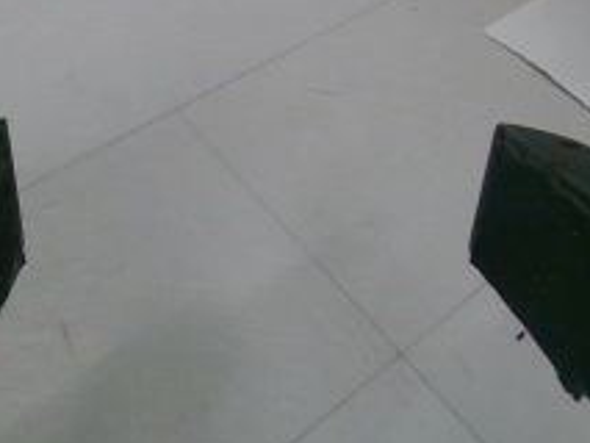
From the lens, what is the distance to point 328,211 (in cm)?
16.5

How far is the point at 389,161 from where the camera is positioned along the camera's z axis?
0.581 feet

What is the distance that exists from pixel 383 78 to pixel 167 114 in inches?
2.74

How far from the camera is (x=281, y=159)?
0.562 feet

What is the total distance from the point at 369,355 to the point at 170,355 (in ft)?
0.153

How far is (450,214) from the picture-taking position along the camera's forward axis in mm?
171

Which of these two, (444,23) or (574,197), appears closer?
(574,197)

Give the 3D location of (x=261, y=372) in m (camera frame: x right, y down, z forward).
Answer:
(-0.008, 0.034, 0.138)

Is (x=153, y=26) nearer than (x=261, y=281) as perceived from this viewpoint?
No

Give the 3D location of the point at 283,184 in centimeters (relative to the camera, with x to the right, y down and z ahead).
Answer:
(-0.4, -1.0, 16.7)

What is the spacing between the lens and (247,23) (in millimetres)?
199

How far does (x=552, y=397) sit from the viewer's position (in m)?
0.148

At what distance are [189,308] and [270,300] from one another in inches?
0.78

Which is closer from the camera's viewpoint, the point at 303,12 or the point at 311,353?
the point at 311,353

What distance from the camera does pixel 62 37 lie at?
18.3 centimetres

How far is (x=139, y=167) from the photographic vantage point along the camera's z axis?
0.162 m

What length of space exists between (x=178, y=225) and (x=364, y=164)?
56 mm

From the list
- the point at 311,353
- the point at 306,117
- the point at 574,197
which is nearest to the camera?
the point at 574,197

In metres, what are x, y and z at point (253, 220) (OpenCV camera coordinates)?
(-0.011, 0.000, 0.160)

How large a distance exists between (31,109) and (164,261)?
6.4 cm

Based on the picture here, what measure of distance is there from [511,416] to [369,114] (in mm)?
91

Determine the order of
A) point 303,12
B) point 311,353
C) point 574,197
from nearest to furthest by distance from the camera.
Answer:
point 574,197, point 311,353, point 303,12

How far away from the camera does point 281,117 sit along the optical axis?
0.589 feet
